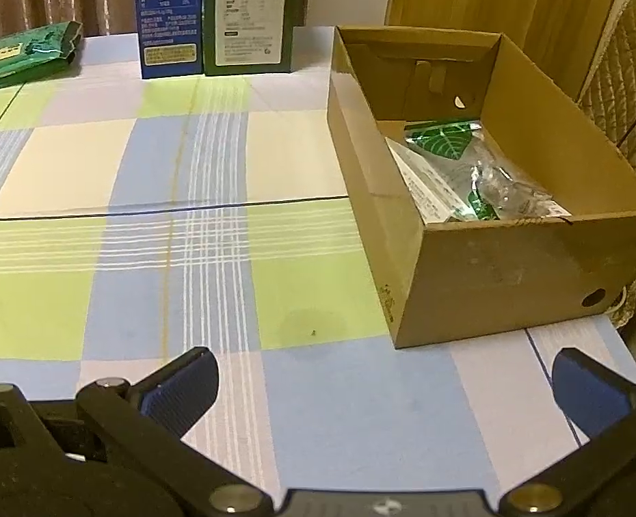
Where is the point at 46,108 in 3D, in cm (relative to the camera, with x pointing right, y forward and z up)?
(-38.0, 61.1, 19.7)

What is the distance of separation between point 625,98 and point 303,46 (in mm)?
605

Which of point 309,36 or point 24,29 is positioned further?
point 24,29

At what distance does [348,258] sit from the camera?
462 millimetres

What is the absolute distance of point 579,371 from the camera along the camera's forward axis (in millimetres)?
114

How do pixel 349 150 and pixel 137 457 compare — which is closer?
pixel 137 457

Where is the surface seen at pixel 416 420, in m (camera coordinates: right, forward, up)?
(0.068, 0.351, -0.117)

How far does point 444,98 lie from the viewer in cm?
60.4

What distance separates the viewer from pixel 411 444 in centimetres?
33.7

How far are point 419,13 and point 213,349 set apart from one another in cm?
72.5

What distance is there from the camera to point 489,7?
2.749ft

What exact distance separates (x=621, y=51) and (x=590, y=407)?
3.124ft

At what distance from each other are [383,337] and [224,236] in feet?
0.58

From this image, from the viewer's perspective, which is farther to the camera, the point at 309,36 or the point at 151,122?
the point at 309,36

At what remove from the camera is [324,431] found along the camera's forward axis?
0.34 metres

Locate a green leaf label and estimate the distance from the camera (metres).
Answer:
(446, 137), 0.488 metres

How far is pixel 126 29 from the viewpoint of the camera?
147.9cm

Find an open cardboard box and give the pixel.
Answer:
[528,277]

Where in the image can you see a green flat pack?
[15,55]

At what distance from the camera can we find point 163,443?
0.253 feet
